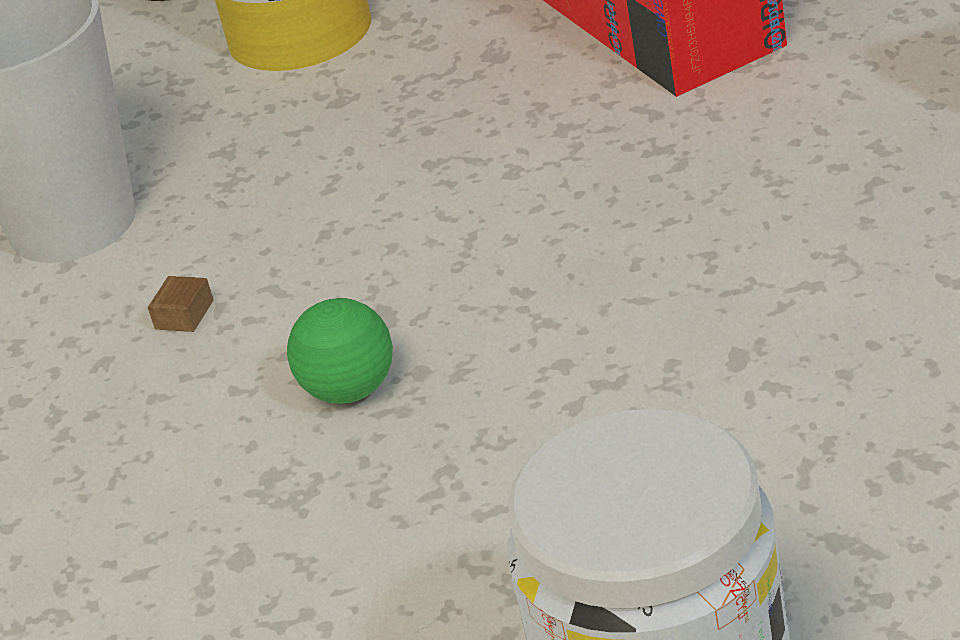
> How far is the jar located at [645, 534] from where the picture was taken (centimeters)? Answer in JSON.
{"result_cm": 66.6}
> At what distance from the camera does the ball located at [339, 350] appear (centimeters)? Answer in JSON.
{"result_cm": 88.8}
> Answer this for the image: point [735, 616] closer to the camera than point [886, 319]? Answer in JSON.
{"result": true}
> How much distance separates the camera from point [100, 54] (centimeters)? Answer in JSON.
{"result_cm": 99.4}
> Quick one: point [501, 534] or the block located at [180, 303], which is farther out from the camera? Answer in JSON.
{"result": "block located at [180, 303]"}
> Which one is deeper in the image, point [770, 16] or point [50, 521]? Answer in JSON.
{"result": "point [770, 16]"}
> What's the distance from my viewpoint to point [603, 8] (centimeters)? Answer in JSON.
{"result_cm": 108.4}
